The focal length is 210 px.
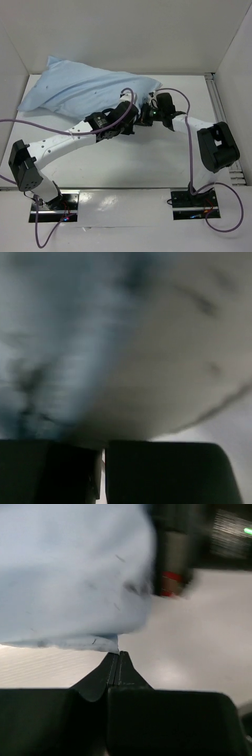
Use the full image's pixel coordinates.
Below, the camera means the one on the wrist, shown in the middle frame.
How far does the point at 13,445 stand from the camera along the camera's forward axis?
31 mm

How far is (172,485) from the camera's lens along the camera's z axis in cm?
2.9

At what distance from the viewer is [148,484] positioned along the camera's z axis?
2.9cm

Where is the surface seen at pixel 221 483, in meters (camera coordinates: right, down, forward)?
(0.013, 0.015, 0.029)

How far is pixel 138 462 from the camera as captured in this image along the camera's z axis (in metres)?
0.031

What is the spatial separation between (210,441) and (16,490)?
0.199m

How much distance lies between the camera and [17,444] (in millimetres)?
32

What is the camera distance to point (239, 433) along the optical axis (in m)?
0.177

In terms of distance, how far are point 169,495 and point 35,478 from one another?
0.019 m

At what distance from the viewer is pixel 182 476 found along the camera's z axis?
0.030m

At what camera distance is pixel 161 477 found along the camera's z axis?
0.097 feet

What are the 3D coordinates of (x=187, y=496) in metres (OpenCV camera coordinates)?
(0.008, 0.016, 0.028)

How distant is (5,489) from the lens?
2.7 cm

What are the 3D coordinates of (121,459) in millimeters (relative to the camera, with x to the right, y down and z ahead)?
(-1, 12, 31)
